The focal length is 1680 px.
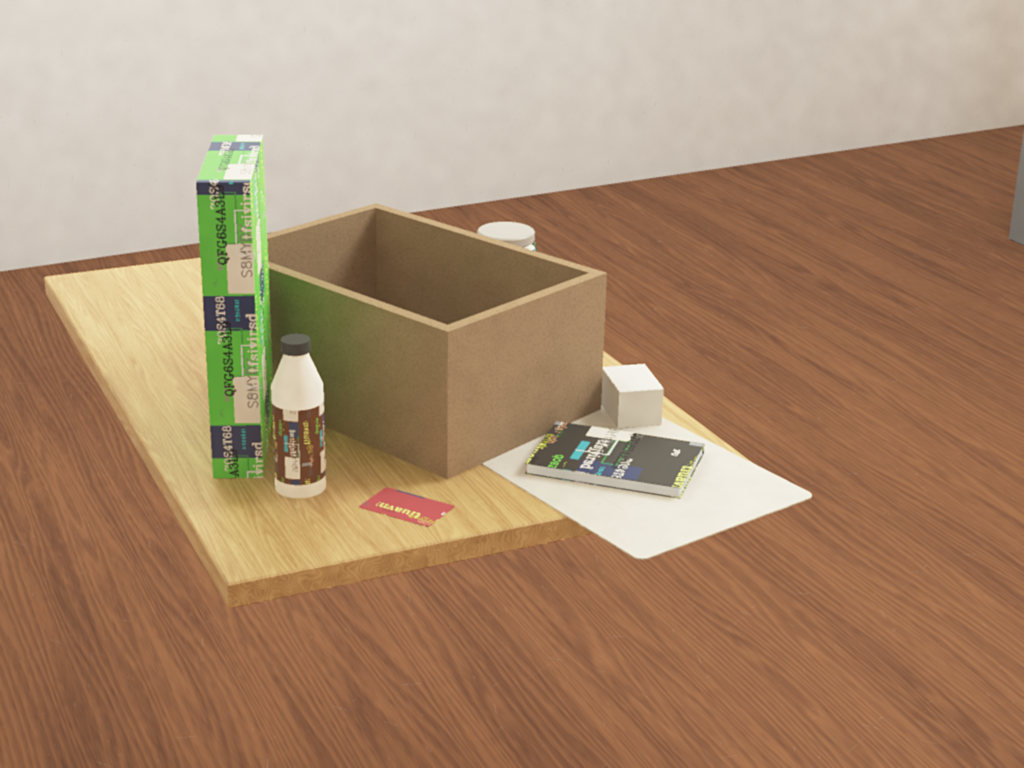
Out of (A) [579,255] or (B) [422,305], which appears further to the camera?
(A) [579,255]

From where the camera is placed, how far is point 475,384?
1793 millimetres

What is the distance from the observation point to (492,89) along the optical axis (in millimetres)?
5125

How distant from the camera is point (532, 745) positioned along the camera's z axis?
2.605 metres

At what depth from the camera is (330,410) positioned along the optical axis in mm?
1906

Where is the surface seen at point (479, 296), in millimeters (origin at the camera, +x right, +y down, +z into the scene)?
(-40, -107, 2046)

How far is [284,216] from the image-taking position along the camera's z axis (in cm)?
493.5

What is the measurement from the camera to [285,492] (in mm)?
1761

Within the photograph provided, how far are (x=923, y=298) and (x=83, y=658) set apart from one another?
2.584 metres

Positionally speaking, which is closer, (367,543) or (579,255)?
(367,543)

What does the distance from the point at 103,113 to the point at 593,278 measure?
2.986 meters

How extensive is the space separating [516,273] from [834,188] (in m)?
3.655

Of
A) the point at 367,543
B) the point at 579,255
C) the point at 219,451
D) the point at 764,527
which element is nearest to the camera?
the point at 367,543

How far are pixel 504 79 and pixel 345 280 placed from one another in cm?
311.9

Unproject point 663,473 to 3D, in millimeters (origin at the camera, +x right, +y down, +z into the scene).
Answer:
(162, 96, 1795)

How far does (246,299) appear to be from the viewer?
172.1cm

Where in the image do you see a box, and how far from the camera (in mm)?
[632, 396], 1918 mm

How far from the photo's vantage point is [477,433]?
1819 mm
